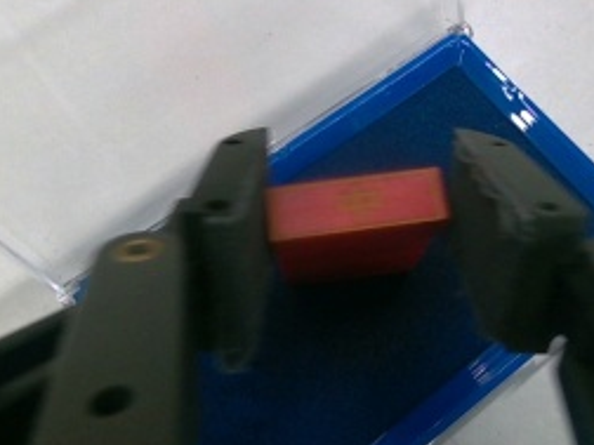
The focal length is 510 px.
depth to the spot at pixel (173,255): 0.076 meters
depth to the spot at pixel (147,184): 0.160 meters
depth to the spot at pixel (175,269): 0.073 meters
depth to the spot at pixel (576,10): 0.168 meters
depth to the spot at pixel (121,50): 0.177 meters
